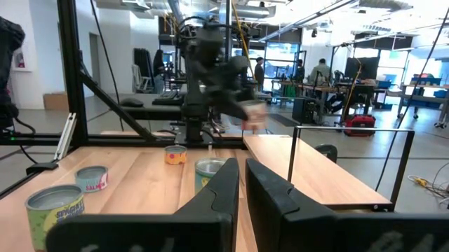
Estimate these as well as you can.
- In a y-up frame laid over the photo, is the y component of the offset vector from the colourful can at (177,150) toward the black frame rail at (377,207) positive or negative?
= negative
- Would pushing the black frame rail at (377,207) to the left, as seen from the camera, move it toward the colourful can at (177,150)?
= yes
